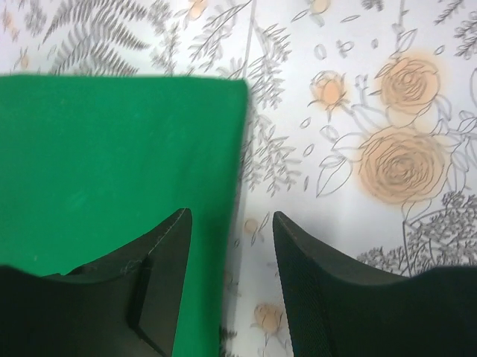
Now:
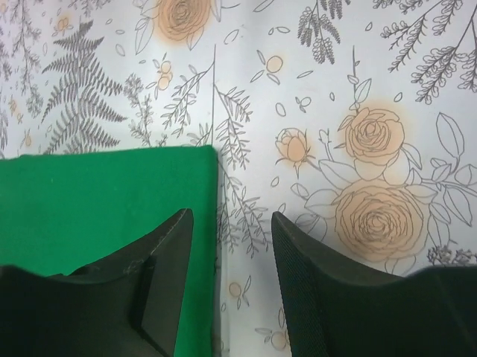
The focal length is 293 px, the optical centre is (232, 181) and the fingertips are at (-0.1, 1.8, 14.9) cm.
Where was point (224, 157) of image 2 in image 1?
[255, 95]
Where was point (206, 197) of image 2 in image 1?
[232, 134]
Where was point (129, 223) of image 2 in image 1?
[150, 152]
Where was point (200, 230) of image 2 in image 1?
[226, 165]
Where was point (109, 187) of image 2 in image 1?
[131, 113]
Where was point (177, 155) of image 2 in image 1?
[206, 87]
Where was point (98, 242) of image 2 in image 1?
[112, 169]
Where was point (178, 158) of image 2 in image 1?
[207, 91]
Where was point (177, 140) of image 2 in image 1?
[204, 73]
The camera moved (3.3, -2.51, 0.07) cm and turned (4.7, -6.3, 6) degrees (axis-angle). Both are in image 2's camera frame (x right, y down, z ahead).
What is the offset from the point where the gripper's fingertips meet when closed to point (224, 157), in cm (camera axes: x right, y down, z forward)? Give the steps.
Match in image 1: (255, 95)
Lens distortion: small
With the camera's turn undone = (255, 95) rotated by (-4.7, 6.3, -6) degrees = (279, 116)
Parallax in x = 279 - 224 = 55 px
Pixels from centre = 279 - 232 = 47 px
Depth = (focal length * move right - pixels from centre * move ahead) / parallax = (293 * 3.3 - 47 * 0.07) / 55 = (966.9 - 3.29) / 55 = 963.61 / 55 = 17.5 cm
Right of the camera = (x - centre x) * depth / focal length = (224 - 232) * 17.5 / 293 = -0.5 cm
Down from the camera = (y - centre y) * depth / focal length = (157 - 181) * 17.5 / 293 = -1.4 cm
From the fingertips = (right, down, depth) - fingertips = (-0.5, -1.4, 17.5) - (-0.1, 1.8, 14.9) = (-0.4, -3.2, 2.6) cm
If I closed now, would that point be between the fingertips? no
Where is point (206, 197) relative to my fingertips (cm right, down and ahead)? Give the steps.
Match in image 1: (232, 134)
Lens distortion: small
With the camera's turn undone = (232, 134) rotated by (-4.7, 6.3, -6) degrees = (260, 157)
Parallax in x = 260 - 206 = 54 px
Pixels from centre = 260 - 232 = 28 px
Depth = (focal length * move right - pixels from centre * move ahead) / parallax = (293 * 3.3 - 28 * 0.07) / 54 = (966.9 - 1.96) / 54 = 964.94 / 54 = 17.9 cm
Right of the camera = (x - centre x) * depth / focal length = (206 - 232) * 17.9 / 293 = -1.6 cm
Down from the camera = (y - centre y) * depth / focal length = (197 - 181) * 17.9 / 293 = 1.0 cm
From the fingertips = (right, down, depth) - fingertips = (-1.6, 1.0, 17.9) - (-0.1, 1.8, 14.9) = (-1.5, -0.8, 3.0) cm
If I closed now, would that point be between the fingertips? no
